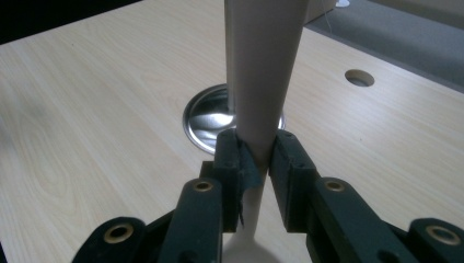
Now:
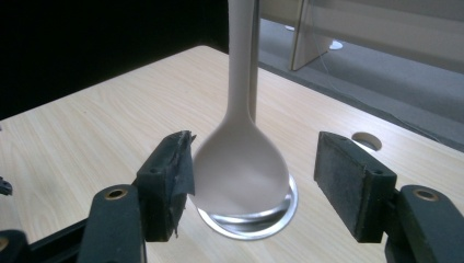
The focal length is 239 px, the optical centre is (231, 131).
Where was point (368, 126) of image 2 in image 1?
[363, 64]
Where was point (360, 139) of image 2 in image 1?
[353, 78]
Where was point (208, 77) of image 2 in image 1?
[202, 14]
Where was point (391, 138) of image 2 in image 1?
[384, 75]
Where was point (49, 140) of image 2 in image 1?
[37, 69]
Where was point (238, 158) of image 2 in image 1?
moved
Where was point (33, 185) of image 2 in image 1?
[22, 108]
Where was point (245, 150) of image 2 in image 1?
moved
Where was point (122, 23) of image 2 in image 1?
out of view
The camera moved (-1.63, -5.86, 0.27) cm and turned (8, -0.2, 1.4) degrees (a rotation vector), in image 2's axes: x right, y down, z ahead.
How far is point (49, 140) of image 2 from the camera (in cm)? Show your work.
Match in image 1: (37, 69)
Lens distortion: small
Without the rotation = (37, 69) rotated by (-8, 0.2, -1.4) degrees = (42, 108)
Shift in y = 108 - 140 = -32 px
Pixels from centre = 108 - 131 = -23 px
Depth = (focal length * move down - pixels from centre * move ahead) / shift = (239 * (-5.86) - (-23) * 0.27) / (-32) = (-1400.54 - (-6.21)) / (-32) = -1394.33 / (-32) = 43.6 cm
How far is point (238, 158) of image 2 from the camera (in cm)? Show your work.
Match in image 1: it moved, so can't triangulate
Depth ≈ 18.9 cm
